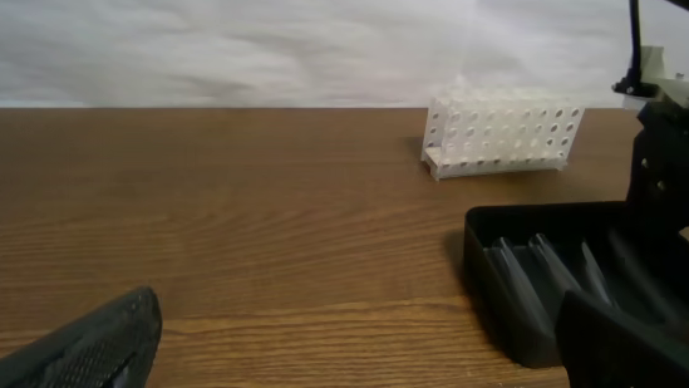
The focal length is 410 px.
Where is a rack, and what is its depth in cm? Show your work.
Pixel: (502, 134)
Opposite edges: (501, 171), (503, 90)
Size in pixels = sqrt((503 - 501)^2 + (171 - 90)^2) = 81 px
True size ≈ 9.9 cm
Distance = focal length * true size / size in pixels = 410 * 9.9 / 81 = 50.1 cm
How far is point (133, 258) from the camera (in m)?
0.341
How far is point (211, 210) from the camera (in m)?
0.403
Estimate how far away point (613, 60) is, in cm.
67.2
